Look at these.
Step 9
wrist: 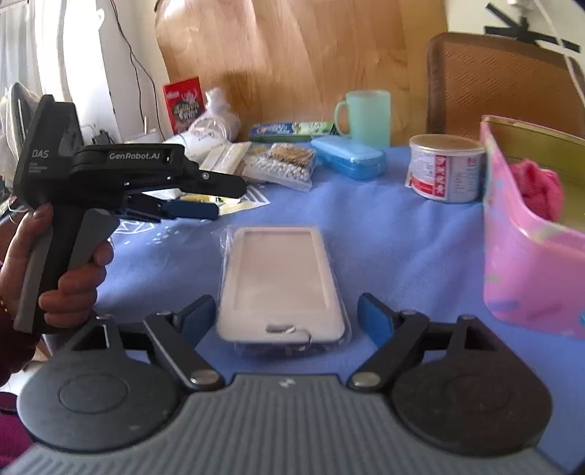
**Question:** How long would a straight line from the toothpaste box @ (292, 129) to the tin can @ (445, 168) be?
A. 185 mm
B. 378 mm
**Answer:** B.

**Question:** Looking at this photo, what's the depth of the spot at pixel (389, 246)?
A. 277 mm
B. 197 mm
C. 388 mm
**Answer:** B.

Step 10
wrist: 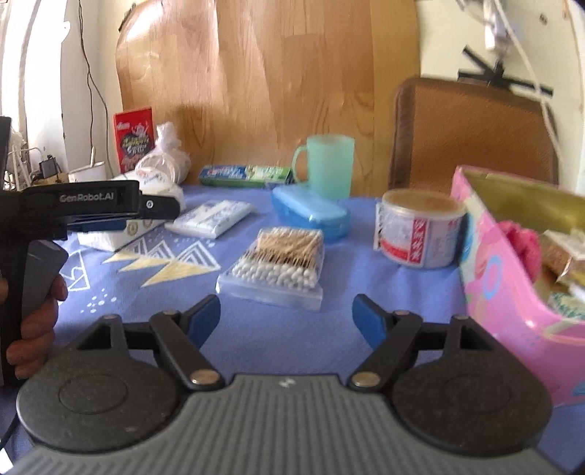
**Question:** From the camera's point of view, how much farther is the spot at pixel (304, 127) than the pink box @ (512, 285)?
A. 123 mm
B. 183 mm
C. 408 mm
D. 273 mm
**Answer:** C.

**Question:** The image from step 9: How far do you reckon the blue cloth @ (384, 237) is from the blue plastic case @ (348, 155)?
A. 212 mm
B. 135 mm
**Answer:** B.

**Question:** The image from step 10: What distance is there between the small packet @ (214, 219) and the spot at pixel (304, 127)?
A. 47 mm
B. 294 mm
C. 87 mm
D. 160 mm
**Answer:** B.

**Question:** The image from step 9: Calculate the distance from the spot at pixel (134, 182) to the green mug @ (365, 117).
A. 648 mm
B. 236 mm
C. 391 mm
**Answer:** C.

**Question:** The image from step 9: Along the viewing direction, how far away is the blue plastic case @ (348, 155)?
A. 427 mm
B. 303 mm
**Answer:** B.

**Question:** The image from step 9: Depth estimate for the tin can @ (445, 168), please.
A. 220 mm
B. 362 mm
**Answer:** A.

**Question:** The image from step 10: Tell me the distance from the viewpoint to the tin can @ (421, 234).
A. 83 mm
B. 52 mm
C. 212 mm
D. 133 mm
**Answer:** C.

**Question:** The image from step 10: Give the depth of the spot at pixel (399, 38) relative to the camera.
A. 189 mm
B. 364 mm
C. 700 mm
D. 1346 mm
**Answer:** B.

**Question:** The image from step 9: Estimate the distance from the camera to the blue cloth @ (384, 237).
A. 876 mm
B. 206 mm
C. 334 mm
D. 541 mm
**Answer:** B.

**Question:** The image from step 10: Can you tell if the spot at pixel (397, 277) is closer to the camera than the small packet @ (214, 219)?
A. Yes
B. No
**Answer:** A.

